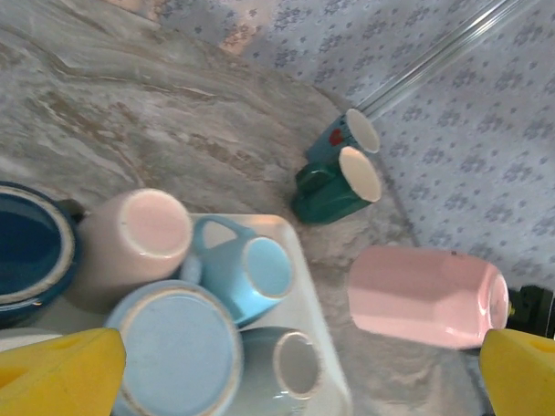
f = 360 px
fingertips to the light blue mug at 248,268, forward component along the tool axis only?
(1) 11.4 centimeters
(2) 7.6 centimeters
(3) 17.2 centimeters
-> (3) 17.2 centimeters
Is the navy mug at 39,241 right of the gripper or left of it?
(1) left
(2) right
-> (1) left
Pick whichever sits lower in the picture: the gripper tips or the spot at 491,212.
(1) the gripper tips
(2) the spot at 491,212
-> (1) the gripper tips
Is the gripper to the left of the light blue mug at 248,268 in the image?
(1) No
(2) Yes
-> (1) No
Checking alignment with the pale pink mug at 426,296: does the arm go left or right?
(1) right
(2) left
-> (1) right
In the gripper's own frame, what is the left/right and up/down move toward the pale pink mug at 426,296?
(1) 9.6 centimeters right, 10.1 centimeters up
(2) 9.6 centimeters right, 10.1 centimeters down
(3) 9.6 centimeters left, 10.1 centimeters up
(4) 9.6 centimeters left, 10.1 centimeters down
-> (2) 9.6 centimeters right, 10.1 centimeters down
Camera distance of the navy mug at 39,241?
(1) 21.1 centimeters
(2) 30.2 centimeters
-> (1) 21.1 centimeters
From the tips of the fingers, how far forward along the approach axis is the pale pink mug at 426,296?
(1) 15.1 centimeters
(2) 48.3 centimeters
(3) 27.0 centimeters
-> (1) 15.1 centimeters
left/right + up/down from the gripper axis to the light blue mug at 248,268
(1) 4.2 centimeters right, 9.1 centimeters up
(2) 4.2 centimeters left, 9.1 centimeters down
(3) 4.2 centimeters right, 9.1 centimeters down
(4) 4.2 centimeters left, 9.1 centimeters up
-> (2) 4.2 centimeters left, 9.1 centimeters down
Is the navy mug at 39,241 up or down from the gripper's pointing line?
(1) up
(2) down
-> (2) down
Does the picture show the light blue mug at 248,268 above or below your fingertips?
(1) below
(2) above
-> (2) above
